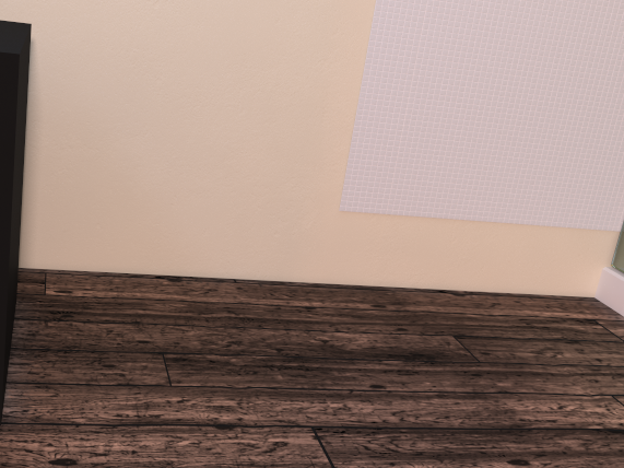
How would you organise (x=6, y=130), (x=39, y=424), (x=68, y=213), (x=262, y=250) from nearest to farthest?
(x=6, y=130), (x=39, y=424), (x=68, y=213), (x=262, y=250)

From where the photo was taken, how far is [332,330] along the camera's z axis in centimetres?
286

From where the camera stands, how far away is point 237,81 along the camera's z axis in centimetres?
302

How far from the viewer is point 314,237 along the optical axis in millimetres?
3244

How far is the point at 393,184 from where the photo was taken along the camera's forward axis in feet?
10.6

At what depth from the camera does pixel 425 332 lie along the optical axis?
2.95 meters

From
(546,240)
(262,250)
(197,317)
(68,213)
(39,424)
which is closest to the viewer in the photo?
(39,424)

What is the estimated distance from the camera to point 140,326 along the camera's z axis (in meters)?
2.68

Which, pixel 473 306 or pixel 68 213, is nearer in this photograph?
pixel 68 213

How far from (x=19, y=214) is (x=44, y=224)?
0.58 meters

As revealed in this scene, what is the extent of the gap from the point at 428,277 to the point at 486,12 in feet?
2.97

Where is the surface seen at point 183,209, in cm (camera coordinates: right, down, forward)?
(-41, -8, 310)

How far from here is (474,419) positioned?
7.78ft

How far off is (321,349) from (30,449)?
98 centimetres

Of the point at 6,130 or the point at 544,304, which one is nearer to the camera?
the point at 6,130

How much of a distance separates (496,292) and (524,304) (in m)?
0.13

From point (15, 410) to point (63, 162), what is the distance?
1.07 meters

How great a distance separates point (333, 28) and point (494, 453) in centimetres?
146

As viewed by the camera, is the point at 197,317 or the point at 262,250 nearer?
the point at 197,317

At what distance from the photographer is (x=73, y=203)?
9.90 ft

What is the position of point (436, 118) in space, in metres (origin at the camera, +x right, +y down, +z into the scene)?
(0.41, -0.38, 3.21)

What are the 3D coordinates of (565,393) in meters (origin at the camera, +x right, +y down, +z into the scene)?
(0.69, 0.43, 2.62)

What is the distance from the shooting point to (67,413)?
6.92 feet
